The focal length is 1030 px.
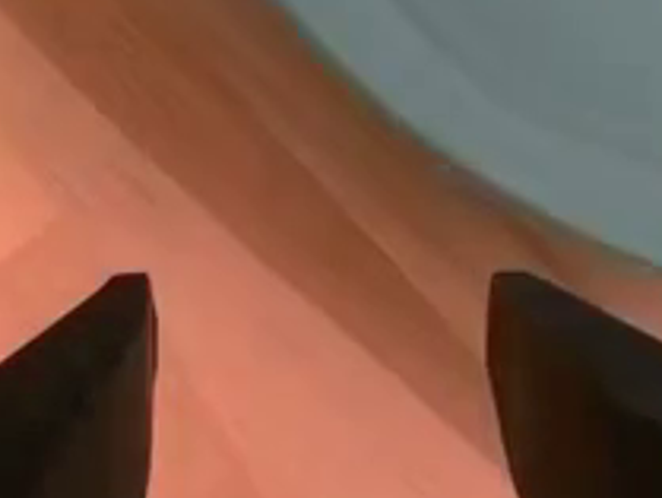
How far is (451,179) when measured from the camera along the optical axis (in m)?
0.229

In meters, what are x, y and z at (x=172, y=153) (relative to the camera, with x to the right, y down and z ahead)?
(-0.034, -0.020, 0.218)

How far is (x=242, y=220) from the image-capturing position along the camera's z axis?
8.53 inches

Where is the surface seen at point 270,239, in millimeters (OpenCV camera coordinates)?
(-13, -2, 217)

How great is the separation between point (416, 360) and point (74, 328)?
0.439 ft

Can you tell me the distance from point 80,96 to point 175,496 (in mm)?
85

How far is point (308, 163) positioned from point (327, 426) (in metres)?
0.056

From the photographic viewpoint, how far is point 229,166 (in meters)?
0.220

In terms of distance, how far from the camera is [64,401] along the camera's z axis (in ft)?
0.240

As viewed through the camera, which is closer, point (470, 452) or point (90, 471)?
point (90, 471)

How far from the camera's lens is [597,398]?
0.280 feet

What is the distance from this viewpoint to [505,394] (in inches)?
4.14

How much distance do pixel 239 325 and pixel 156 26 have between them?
70mm

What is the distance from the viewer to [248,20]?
0.231 m

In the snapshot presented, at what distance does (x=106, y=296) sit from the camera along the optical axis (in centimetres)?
9.7

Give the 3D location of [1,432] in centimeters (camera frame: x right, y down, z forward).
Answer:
(-2.2, 1.2, 6.8)

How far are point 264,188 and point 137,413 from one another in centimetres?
13.1

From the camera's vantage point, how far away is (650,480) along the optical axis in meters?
0.079

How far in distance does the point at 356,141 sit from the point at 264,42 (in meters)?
0.031
